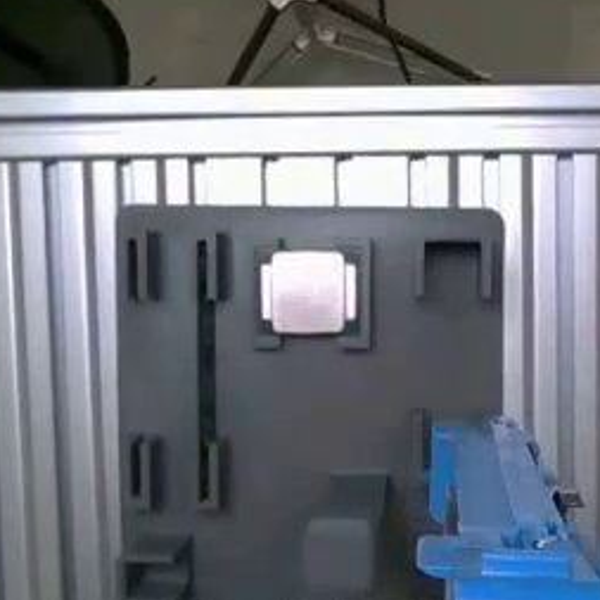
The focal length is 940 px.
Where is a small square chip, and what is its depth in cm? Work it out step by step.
Location: (309, 292)
Edge pixels: (259, 292), (356, 292)
Apparent size = 356 - 259 = 97 px
True size ≈ 5.1 cm
Distance = focal length * true size / apparent size = 940 * 5.1 / 97 = 49.4 cm
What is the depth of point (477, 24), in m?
1.29
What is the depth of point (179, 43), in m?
1.28
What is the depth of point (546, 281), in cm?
51.3
